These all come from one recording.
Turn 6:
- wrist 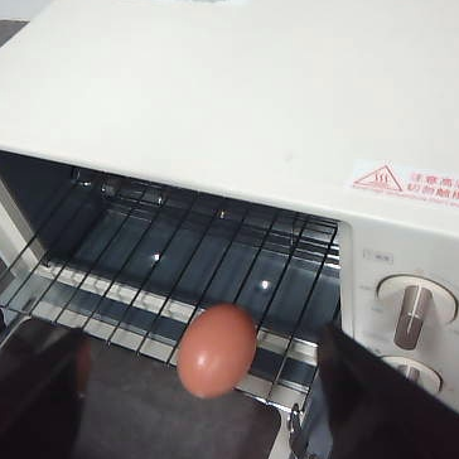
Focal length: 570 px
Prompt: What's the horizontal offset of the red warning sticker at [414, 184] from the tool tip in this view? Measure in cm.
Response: 9 cm right.

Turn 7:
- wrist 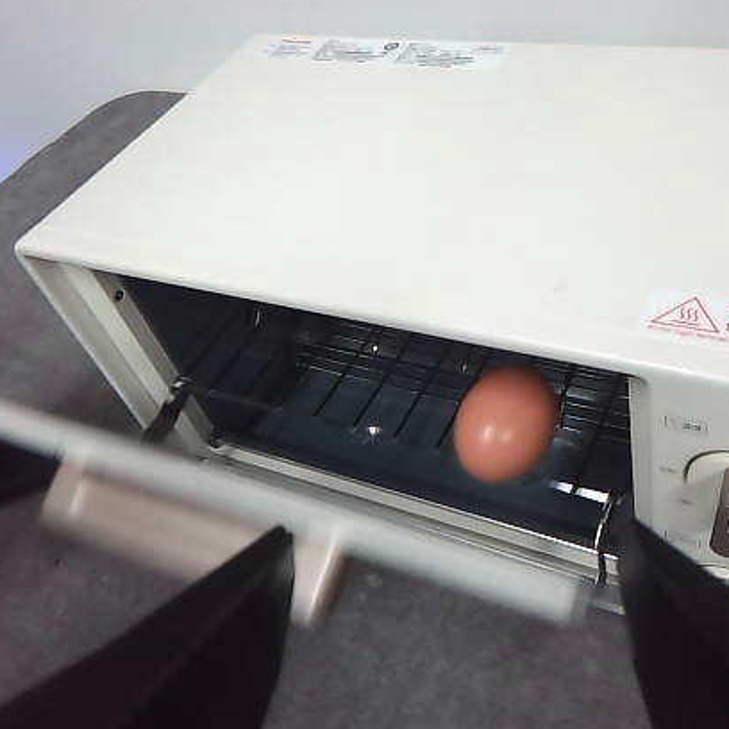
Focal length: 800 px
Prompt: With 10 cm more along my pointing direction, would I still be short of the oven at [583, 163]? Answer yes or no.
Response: Yes.

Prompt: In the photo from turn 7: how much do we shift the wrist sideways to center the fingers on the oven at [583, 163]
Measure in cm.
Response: 5 cm right.

